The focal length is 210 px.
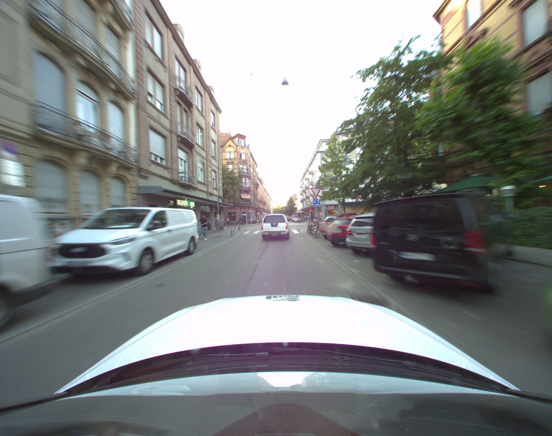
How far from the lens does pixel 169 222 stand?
7.12 m

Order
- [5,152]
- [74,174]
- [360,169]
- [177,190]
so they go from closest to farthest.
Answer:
[5,152] → [74,174] → [360,169] → [177,190]

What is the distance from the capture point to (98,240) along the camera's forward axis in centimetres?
491

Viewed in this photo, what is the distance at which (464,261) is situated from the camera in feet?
11.2

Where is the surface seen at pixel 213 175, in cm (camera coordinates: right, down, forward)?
(-790, -486, 2456)

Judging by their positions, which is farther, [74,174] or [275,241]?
[275,241]

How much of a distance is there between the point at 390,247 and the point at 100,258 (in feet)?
21.5

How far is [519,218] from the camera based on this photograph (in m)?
7.30

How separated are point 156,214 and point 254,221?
4629 cm

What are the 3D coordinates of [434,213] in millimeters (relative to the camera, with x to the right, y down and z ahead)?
(2804, -58, 3746)

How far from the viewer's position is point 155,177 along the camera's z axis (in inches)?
506

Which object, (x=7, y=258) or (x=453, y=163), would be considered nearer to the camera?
(x=7, y=258)

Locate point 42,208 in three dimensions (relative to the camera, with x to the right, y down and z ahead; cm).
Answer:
(-393, -13, 342)

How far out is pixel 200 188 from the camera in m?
20.0

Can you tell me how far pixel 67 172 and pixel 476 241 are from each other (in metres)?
12.2

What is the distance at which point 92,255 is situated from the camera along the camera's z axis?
5.04m

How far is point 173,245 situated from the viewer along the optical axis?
23.6 ft

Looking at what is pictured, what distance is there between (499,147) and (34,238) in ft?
44.7

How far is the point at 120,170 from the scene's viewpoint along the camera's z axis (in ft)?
32.8

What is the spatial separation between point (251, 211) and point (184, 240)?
43.4 metres

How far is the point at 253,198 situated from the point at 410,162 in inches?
1866

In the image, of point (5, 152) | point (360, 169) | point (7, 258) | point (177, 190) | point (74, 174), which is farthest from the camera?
point (177, 190)

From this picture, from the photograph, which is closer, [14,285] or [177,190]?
[14,285]
